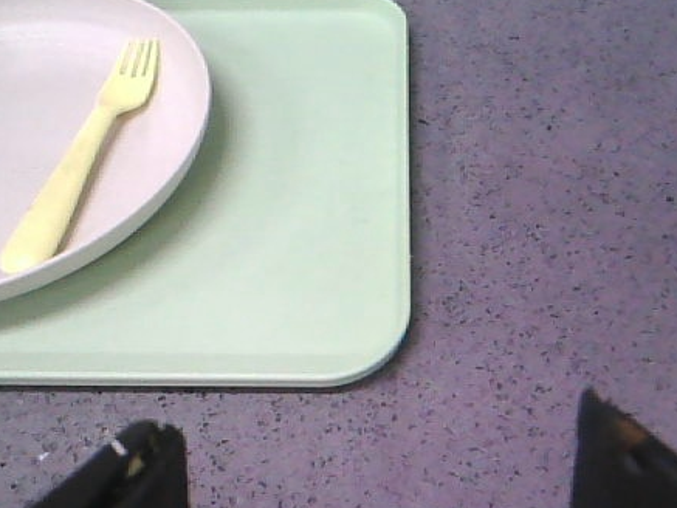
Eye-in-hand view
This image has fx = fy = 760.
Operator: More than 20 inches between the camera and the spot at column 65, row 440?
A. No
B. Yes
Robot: A
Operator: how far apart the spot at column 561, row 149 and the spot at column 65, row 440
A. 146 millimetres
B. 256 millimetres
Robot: B
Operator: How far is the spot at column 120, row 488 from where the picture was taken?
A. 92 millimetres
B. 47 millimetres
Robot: A
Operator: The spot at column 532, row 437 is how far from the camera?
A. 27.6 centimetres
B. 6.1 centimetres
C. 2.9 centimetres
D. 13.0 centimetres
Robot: A
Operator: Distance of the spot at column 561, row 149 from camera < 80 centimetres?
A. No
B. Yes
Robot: B
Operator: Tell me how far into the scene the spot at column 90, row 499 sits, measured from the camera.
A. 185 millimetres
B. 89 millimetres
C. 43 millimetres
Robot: B
